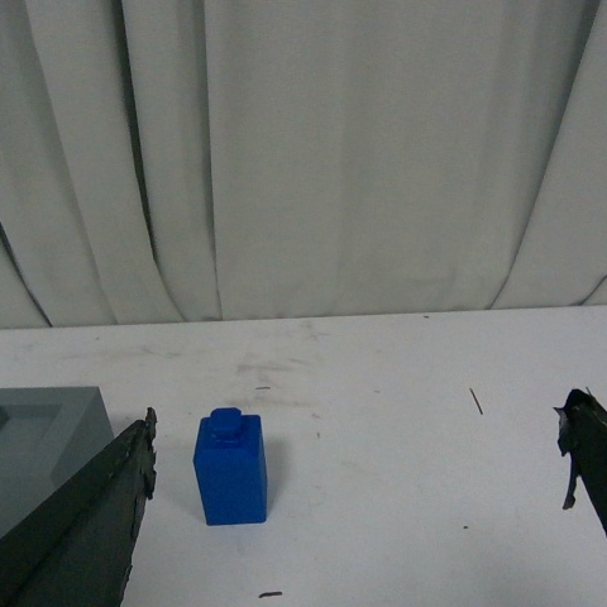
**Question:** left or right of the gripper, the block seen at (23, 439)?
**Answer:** left

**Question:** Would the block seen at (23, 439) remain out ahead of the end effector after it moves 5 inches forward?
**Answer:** yep

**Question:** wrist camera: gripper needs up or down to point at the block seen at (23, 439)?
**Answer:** down

